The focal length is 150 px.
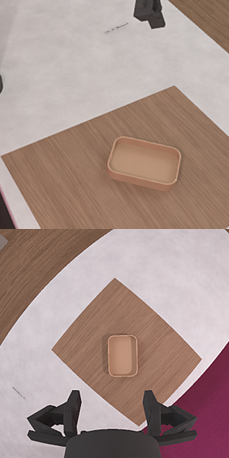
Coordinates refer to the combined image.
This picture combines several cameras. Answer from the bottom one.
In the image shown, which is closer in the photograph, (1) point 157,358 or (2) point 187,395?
(1) point 157,358

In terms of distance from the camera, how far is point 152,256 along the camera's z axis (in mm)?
425

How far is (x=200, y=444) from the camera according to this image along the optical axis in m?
0.434

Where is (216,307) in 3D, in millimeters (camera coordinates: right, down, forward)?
(359, -127, 415)

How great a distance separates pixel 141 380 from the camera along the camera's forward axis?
0.434 metres

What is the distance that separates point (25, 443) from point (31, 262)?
144.1cm

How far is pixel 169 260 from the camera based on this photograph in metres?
0.422

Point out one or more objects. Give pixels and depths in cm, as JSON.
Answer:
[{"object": "tray", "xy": [122, 355], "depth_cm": 43.3}]

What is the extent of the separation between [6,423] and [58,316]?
1.815ft

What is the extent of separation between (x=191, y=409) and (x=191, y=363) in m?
0.433

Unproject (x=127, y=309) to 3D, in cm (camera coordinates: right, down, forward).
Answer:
(3.9, -10.4, 43.3)

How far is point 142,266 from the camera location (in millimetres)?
428

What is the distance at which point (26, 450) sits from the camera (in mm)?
471

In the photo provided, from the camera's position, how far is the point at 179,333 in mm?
426

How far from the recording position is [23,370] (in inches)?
18.09

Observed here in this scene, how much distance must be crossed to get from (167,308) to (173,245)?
253 mm
